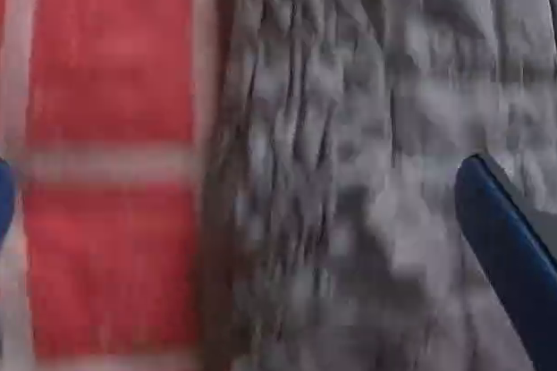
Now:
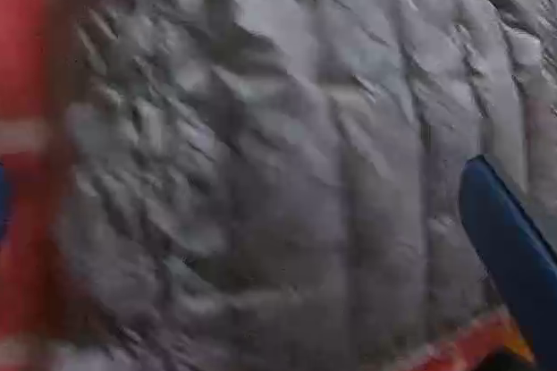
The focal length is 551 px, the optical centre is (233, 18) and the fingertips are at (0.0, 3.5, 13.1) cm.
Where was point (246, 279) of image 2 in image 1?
out of view
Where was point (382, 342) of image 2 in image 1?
out of view
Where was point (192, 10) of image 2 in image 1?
[346, 252]
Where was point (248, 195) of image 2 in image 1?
out of view
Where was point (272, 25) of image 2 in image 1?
[418, 251]
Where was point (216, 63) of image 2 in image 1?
[366, 301]
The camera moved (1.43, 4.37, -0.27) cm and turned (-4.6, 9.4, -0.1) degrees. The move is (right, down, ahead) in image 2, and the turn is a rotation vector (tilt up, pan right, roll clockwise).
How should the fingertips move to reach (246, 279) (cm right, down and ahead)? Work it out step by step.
Match in image 1: out of view, so can't triangulate
Depth: about 10.9 cm
Right of the camera: about 0.3 cm
Down from the camera: about 5.6 cm
From the fingertips = (right, down, depth) - fingertips = (0.3, 5.6, 10.9) - (0.0, 3.5, 13.1) = (0.3, 2.1, -2.2) cm
If I closed now, would that point be between the fingertips? maybe
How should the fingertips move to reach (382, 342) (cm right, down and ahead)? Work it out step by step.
Match in image 1: out of view, so can't triangulate
Depth: about 12.9 cm
Right of the camera: about 4.1 cm
Down from the camera: about 9.0 cm
From the fingertips = (right, down, depth) - fingertips = (4.1, 9.0, 12.9) - (0.0, 3.5, 13.1) = (4.1, 5.5, -0.2) cm
If I closed now, would that point be between the fingertips? no
